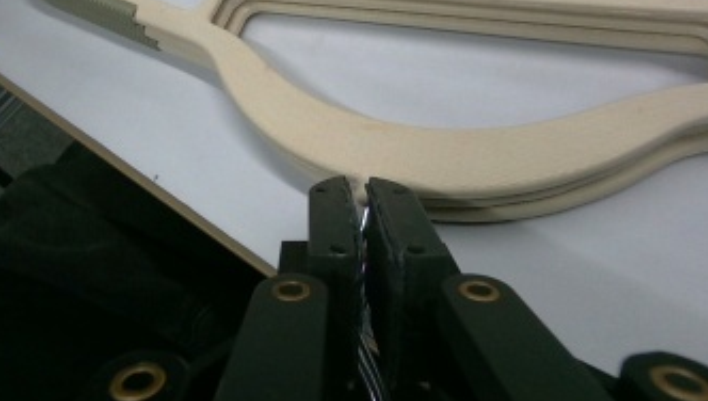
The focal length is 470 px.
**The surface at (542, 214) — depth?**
approx. 11.7 cm

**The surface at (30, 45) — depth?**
approx. 18.0 cm

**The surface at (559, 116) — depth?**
approx. 12.9 cm

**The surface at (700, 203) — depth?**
approx. 11.4 cm

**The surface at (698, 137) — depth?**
approx. 11.8 cm

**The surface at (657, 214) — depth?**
approx. 11.4 cm

